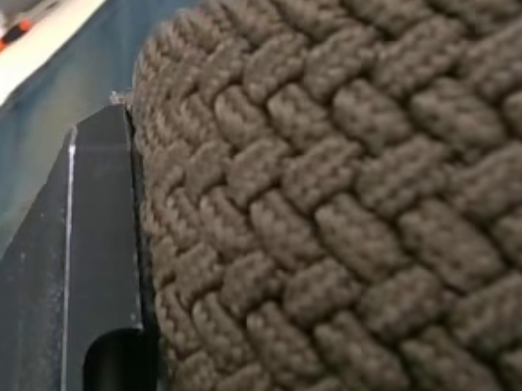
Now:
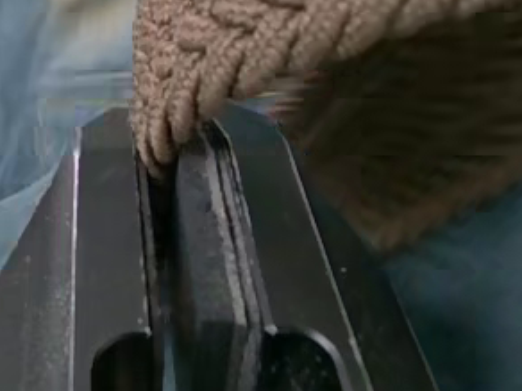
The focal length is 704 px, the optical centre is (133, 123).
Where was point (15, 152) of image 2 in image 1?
hidden
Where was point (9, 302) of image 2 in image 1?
on the gripper
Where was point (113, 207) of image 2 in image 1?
on the gripper
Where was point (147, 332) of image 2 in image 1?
on the gripper
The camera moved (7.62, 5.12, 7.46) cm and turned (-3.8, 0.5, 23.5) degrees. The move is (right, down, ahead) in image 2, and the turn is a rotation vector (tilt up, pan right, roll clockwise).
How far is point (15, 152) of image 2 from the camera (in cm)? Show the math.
Match in image 1: hidden, so can't triangulate
Estimated depth ~ 26.5 cm
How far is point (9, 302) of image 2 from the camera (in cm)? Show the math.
Match in image 1: it moves with the camera, so can't triangulate
Estimated depth ~ 6.4 cm
